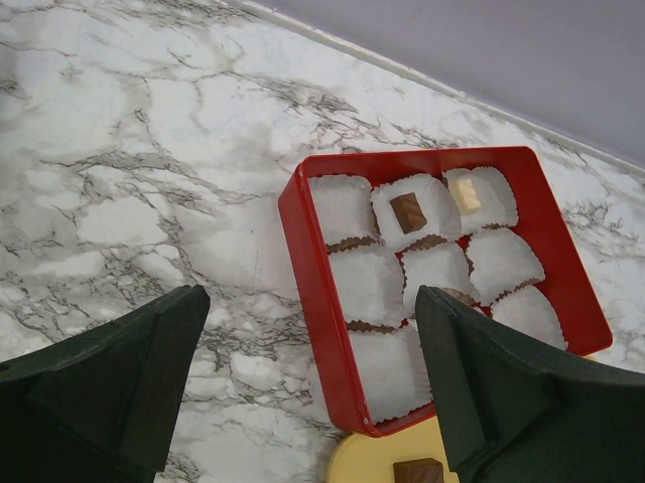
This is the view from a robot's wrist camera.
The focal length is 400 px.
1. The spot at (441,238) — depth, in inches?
The camera is 14.1 in from the spot at (441,238).
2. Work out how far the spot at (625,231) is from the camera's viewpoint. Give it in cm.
It's 49.7 cm away.
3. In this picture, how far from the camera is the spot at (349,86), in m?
Looks like 0.412 m.
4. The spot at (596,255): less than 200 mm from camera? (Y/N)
N.
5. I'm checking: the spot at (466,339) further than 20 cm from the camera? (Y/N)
N.
